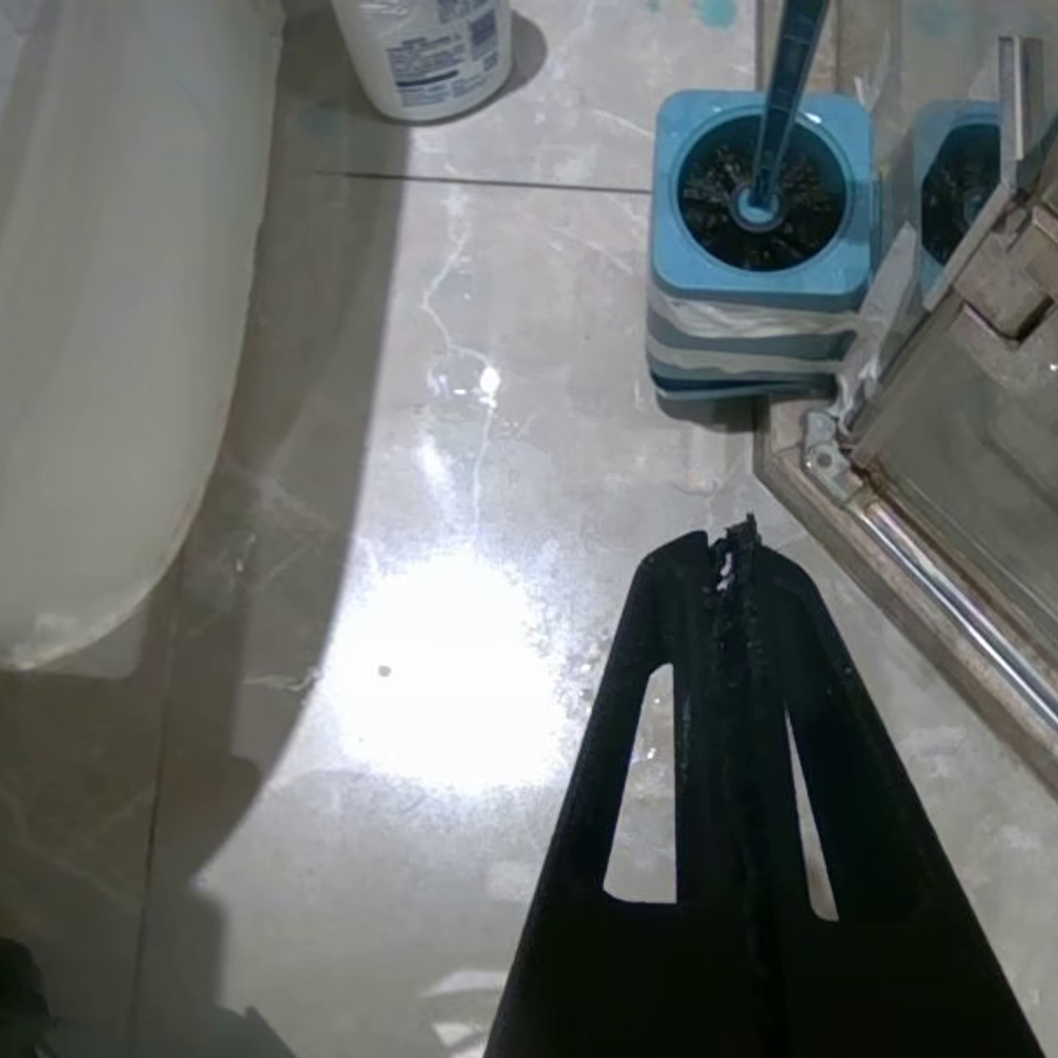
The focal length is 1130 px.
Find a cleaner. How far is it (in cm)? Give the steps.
Pixel: (420, 53)
Edge pixels: (352, 62), (512, 62)
Apparent span = 512 − 352 = 160 px
True span ≈ 9.0 cm
Distance = focal length × true span ÷ apparent span = 1130 × 9.0 ÷ 160 = 63.6 cm
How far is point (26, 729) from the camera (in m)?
0.63
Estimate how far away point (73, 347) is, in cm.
47.3
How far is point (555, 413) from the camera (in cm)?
64.1
